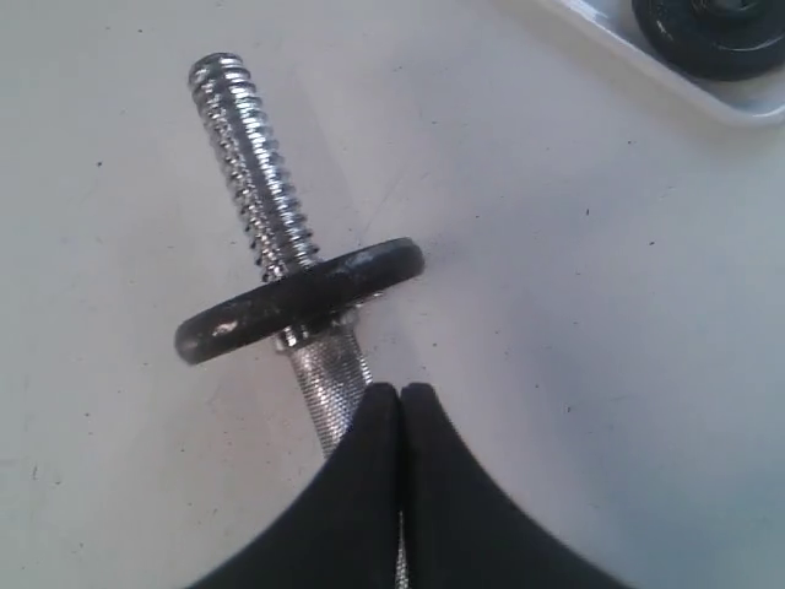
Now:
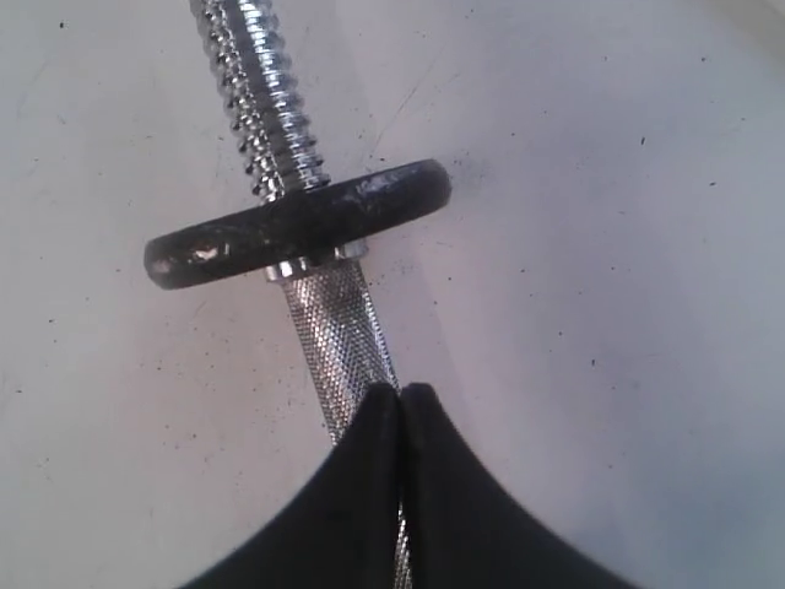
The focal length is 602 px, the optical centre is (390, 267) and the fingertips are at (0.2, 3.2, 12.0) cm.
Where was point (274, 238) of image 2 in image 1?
[281, 307]
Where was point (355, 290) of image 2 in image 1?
[350, 353]
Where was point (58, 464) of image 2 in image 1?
[92, 547]
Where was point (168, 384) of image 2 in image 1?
[191, 464]
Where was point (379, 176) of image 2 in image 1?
[363, 251]
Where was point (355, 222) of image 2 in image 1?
[345, 291]
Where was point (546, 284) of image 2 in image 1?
[517, 341]
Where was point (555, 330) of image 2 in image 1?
[530, 383]
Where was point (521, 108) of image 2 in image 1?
[482, 194]
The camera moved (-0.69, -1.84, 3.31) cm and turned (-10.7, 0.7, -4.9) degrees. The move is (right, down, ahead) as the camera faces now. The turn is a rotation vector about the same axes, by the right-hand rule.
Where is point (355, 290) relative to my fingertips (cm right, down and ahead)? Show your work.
In image 1: (350, 353)
Lens distortion: small
Corrected for the turn = (350, 353) rotated by (10.7, -0.7, 4.9) degrees = (341, 236)
Shift in y = 236 - 290 = -54 px
Pixels from centre = 236 - 267 = -31 px
Depth = (focal length * move down - pixels from centre * move ahead) / shift = (602 * (-1.84) - (-31) * 3.31) / (-54) = (-1107.68 - (-102.61)) / (-54) = -1005.07 / (-54) = 18.6 cm
Right of the camera = (x - centre x) * depth / focal length = (355 - 390) * 18.6 / 602 = -1.1 cm
Down from the camera = (y - centre y) * depth / focal length = (290 - 267) * 18.6 / 602 = 0.7 cm
Offset = (right, down, depth) - fingertips = (-1.1, 0.7, 18.6) - (0.2, 3.2, 12.0) = (-1.3, -2.5, 6.6) cm
Between the fingers? no
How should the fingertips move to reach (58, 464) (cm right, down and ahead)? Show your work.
In image 1: (92, 547)
Lens distortion: small
Corrected for the turn = (92, 547) rotated by (10.7, -0.7, 4.9) degrees = (84, 397)
Shift in y = 397 - 464 = -67 px
Pixels from centre = 397 - 267 = 130 px
Depth = (focal length * move down - pixels from centre * move ahead) / shift = (602 * (-1.84) - 130 * 3.31) / (-67) = (-1107.68 - 430.3) / (-67) = -1537.98 / (-67) = 23.0 cm
Right of the camera ~ -12.5 cm
Down from the camera ~ 7.4 cm
Offset = (right, down, depth) - fingertips = (-12.5, 7.4, 23.0) - (0.2, 3.2, 12.0) = (-12.7, 4.2, 11.0) cm
Between the fingers? no
